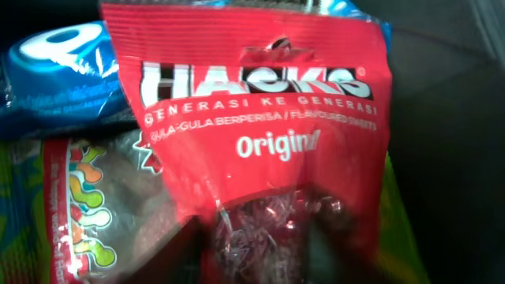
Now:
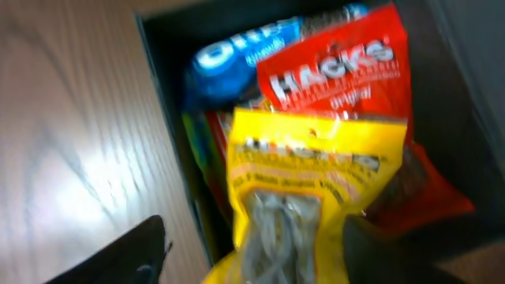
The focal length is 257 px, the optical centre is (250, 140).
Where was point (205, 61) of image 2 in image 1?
[35, 46]
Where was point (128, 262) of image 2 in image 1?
on the gripper
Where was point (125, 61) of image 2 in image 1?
out of view
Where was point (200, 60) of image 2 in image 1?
[25, 44]
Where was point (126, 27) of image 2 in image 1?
out of view
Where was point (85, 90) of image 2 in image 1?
out of view
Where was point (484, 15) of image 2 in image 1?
out of view
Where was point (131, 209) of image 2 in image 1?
out of view
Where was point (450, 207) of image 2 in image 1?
out of view
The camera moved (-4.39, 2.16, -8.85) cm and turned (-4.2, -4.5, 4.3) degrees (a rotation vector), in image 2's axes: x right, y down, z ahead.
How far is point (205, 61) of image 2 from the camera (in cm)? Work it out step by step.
Match in image 1: (35, 46)
Lens distortion: small
With the camera's turn undone = (35, 46) rotated by (4.2, 4.5, -4.3) degrees = (55, 46)
Parallax in x = 55 − 205 = -150 px
Pixels from centre = 55 − 250 = -195 px
Depth = (focal length × move right − pixels from centre × move ahead) ÷ parallax = (257 × (-4.39) − (-195) × (-8.85)) ÷ (-150) = (-1128.23 − 1725.75) ÷ (-150) = -2853.98 ÷ (-150) = 19.0 cm
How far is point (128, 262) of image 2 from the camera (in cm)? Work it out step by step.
Match in image 1: it moves with the camera, so can't triangulate
Depth by eye ≈ 7.0 cm
